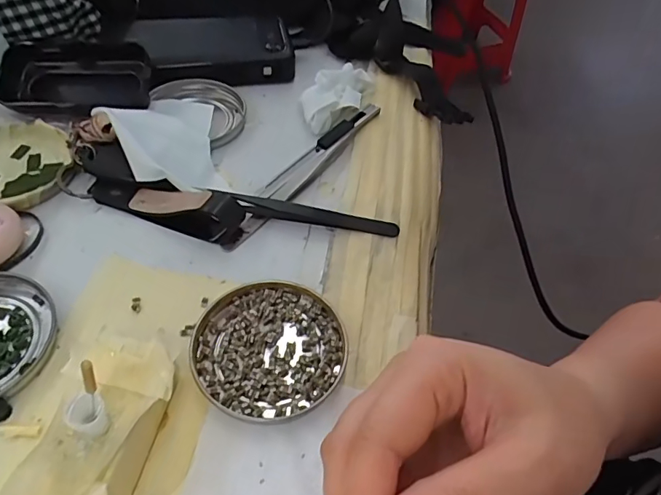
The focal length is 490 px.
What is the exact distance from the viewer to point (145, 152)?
0.312m

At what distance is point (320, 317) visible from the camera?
27.0cm

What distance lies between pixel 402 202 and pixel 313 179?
66 millimetres

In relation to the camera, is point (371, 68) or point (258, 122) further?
point (371, 68)

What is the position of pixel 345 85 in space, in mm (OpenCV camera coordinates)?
(12, -129, 387)

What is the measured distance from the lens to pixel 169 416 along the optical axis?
0.235 m

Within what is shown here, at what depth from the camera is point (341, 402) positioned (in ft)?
0.802

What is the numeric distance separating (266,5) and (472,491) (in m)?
0.492

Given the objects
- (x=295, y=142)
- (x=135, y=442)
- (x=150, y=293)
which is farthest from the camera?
(x=295, y=142)

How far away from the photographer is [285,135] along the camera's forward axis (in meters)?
0.372

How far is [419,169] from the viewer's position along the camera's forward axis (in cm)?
36.1

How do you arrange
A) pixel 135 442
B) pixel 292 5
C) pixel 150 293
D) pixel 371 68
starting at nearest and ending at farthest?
1. pixel 135 442
2. pixel 150 293
3. pixel 371 68
4. pixel 292 5

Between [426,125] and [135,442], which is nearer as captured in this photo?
[135,442]

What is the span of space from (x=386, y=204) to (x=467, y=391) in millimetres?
178

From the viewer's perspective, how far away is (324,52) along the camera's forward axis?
442 millimetres

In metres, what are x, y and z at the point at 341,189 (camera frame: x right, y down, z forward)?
(0.007, -0.040, 0.340)

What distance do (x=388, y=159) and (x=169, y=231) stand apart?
16.4 cm

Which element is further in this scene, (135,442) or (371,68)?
(371,68)

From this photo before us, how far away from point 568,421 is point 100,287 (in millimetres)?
243

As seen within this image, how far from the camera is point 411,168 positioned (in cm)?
36.1

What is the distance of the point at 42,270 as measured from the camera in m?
0.283

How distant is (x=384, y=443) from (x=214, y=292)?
0.508ft

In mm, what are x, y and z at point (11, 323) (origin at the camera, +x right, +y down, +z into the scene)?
(-170, 40, 258)
